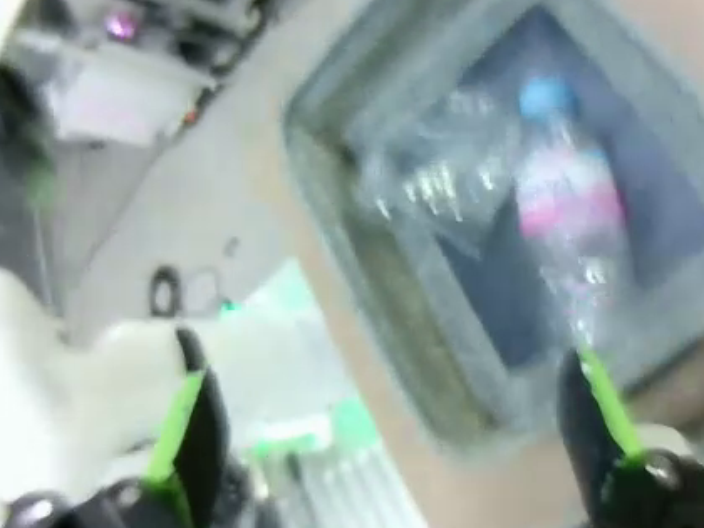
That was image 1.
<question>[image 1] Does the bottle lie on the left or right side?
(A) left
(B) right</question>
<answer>B</answer>
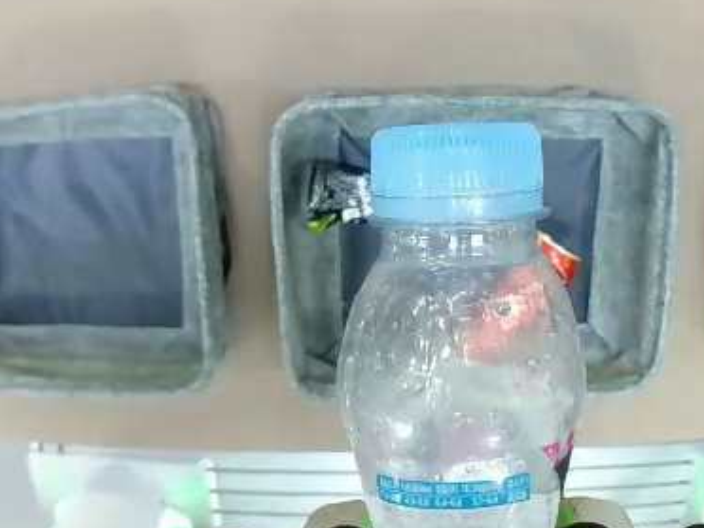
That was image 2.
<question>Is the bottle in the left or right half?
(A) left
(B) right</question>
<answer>B</answer>
